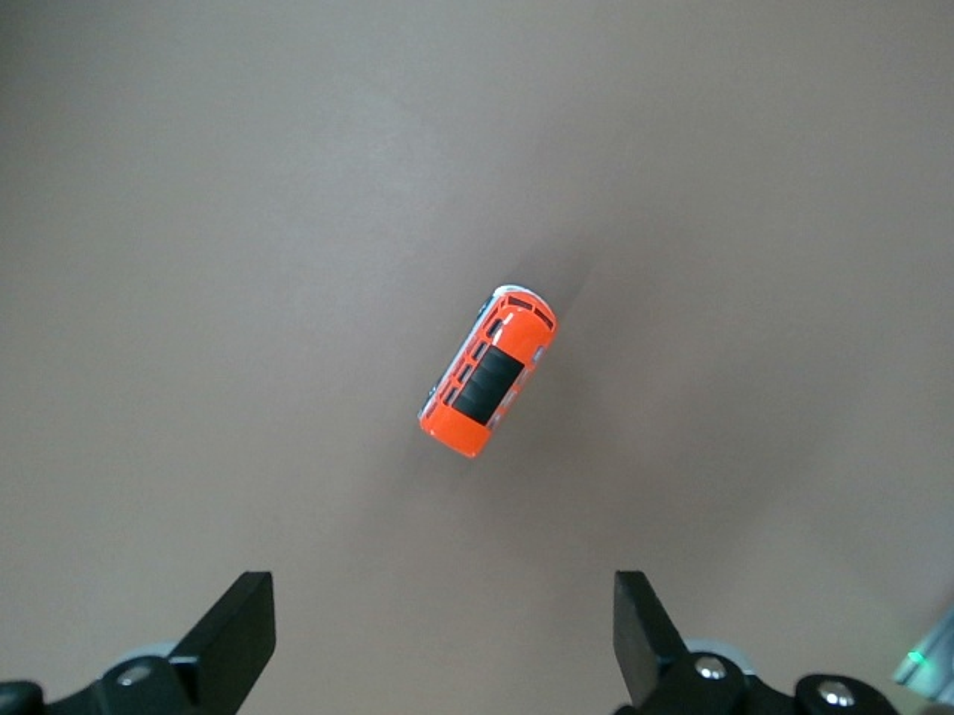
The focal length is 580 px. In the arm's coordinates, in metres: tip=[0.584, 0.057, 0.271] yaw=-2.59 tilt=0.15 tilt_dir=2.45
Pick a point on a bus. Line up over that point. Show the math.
Bus: pixel (488, 371)
Going straight down, the gripper lands at: (449, 377)
Error right in the image ≈ 0.025 m
Error up in the image ≈ 0.007 m
Image right, in the arm's axes = (cos(yaw), sin(yaw)) = (cos(-2.59), sin(-2.59)) = (-0.852, -0.524)
Image up, in the arm's axes = (-sin(yaw), cos(yaw)) = (0.524, -0.852)
Move = error right × image right + error up × image up = 0.025 × (-0.852, -0.524) + 0.007 × (0.524, -0.852) = (-0.018, -0.019) m
Goal = tip + move = (0.584, 0.057) + (-0.018, -0.019) = (0.566, 0.038) m
Length of the move = √((-0.018)² + (-0.019)²) = 0.026 m
Lined up before the move (within 0.02 m)? 0.026 ≥ 0.02, so no
